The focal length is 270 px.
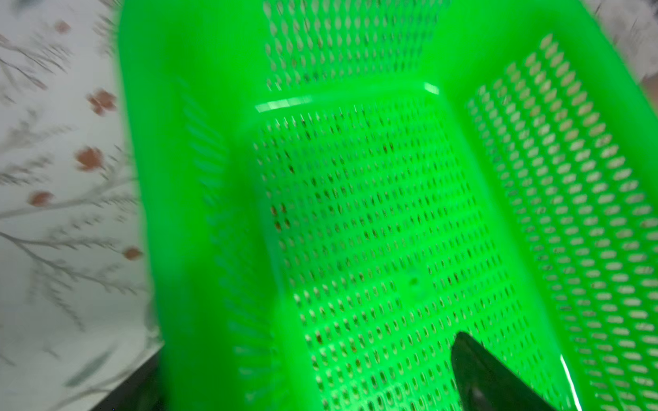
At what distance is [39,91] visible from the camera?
0.162m

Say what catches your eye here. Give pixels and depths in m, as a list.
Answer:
- green basket [372,225]: 0.199 m

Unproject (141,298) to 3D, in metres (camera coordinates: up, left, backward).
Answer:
(-0.051, 0.111, -0.154)

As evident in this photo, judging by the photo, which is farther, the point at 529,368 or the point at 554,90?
the point at 529,368

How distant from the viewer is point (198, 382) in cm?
7.5

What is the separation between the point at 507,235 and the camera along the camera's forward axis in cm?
22.6

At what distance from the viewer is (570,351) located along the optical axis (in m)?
0.210

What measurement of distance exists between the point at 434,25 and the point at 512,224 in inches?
6.26

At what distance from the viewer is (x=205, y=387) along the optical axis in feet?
0.248

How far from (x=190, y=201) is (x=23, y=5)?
22.3 centimetres

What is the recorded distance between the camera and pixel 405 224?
206mm

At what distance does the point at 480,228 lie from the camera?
223mm

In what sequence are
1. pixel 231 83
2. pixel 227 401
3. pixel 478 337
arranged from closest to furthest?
pixel 227 401 < pixel 231 83 < pixel 478 337

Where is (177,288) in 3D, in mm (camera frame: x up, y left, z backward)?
(-23, 46, -80)

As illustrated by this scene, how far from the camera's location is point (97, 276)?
0.150 meters

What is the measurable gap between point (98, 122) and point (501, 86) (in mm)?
284

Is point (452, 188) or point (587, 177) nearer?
point (587, 177)

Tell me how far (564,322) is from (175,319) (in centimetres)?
26.3
